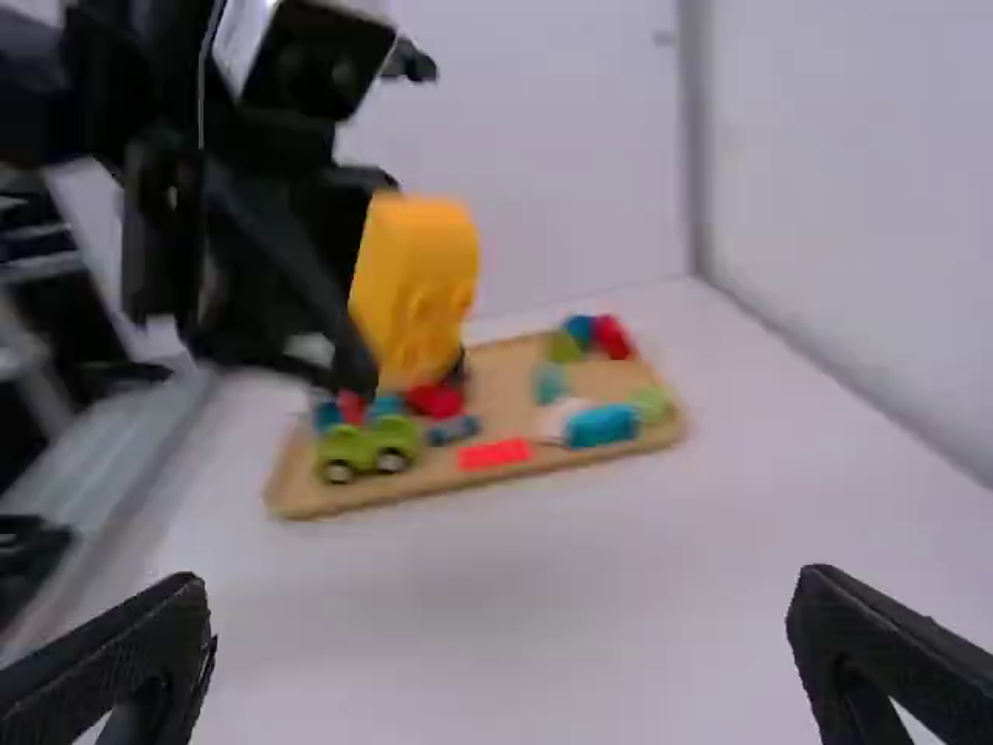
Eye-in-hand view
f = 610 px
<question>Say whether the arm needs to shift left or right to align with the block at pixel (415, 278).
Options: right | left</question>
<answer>left</answer>
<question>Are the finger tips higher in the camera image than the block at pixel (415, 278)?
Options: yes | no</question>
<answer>no</answer>
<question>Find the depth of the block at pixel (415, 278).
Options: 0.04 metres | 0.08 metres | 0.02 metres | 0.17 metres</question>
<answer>0.17 metres</answer>
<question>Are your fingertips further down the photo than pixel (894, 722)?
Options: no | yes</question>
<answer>no</answer>
